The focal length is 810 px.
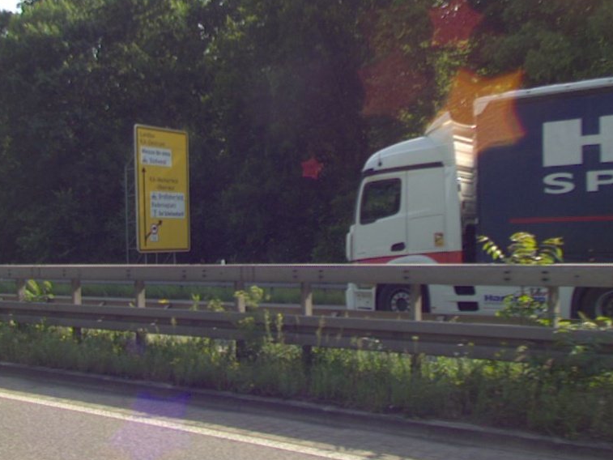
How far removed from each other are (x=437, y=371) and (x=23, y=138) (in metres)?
60.1

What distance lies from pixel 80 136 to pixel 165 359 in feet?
189

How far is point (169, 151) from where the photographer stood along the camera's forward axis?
31540 millimetres

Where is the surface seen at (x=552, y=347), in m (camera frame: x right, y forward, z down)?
(2.00, 6.90, 0.94)

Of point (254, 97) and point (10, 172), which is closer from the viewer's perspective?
point (254, 97)

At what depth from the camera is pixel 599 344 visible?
6549mm

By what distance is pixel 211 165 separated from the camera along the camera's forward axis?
48.9 meters

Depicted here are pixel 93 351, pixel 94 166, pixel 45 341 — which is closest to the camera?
pixel 93 351

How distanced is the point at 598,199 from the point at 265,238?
3005 cm

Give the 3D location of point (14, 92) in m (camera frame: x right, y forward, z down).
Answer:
(-22.92, 61.19, -10.45)

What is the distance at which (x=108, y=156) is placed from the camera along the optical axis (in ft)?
205

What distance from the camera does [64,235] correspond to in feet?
200

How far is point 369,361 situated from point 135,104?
63.7 meters

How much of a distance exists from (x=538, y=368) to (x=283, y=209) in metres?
37.1

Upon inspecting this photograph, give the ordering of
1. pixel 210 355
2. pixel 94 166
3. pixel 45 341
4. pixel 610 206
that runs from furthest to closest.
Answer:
pixel 94 166
pixel 610 206
pixel 45 341
pixel 210 355

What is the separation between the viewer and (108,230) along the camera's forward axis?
61.6 metres

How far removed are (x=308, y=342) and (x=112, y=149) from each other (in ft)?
182

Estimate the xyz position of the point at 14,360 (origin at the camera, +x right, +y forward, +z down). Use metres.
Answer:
(-3.78, 10.08, 1.64)

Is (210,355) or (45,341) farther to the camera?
(45,341)

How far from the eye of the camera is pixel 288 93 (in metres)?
44.8

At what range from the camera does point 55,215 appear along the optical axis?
62295mm

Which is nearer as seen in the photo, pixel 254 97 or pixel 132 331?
pixel 132 331

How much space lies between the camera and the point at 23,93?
61242 millimetres
